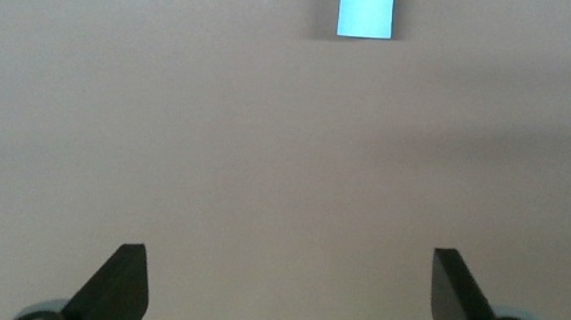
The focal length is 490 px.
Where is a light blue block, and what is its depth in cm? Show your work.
Position in the image: (365, 3)
Endpoints: (340, 8), (392, 12)
Size in the image = √((392 − 340)² + (12 − 8)²) = 52 px
True size ≈ 5.8 cm
Distance = focal length × true size / size in the image = 490 × 5.8 / 52 = 54.7 cm
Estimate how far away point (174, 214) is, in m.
0.653
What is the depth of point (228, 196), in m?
0.646
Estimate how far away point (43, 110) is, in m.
0.636
